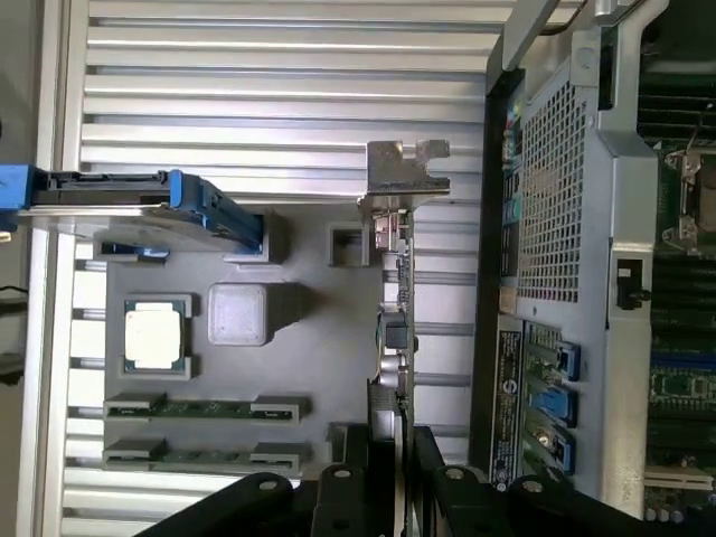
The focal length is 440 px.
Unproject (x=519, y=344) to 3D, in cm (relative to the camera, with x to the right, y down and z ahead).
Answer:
(11.7, 5.0, 31.5)

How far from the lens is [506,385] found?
12.41 inches

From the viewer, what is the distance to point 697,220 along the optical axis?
1.022 feet

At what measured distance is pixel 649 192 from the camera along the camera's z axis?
0.548 feet

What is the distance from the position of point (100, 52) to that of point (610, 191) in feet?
1.284

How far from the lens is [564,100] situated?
21.9 centimetres

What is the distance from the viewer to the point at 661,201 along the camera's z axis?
314 mm

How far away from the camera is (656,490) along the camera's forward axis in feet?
1.003

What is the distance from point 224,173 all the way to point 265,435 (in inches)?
8.09

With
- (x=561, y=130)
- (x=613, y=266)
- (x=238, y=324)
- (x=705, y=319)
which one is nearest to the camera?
(x=613, y=266)

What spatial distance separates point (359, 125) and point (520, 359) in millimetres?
214

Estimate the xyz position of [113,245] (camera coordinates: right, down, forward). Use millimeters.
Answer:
(-173, -20, 311)

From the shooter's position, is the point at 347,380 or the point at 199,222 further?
the point at 347,380

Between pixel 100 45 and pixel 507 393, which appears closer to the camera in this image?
pixel 507 393

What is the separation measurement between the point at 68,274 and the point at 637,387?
0.390 metres

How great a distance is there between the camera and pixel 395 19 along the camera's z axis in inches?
13.60

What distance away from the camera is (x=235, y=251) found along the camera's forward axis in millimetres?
315
